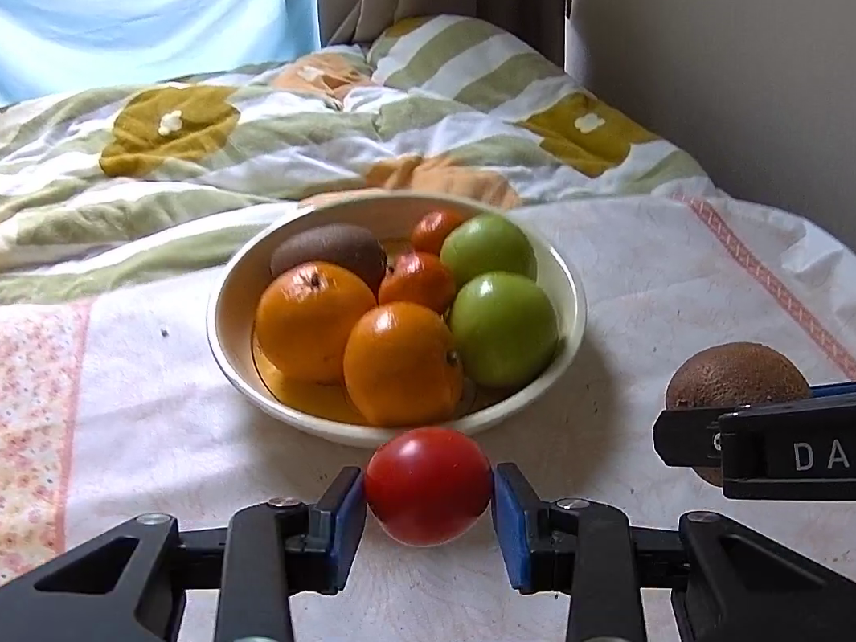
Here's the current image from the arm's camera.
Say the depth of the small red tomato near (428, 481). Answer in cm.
13.7
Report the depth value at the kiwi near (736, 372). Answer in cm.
17.4
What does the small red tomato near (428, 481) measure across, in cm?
3.0
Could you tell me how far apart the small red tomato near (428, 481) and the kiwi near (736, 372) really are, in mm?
108
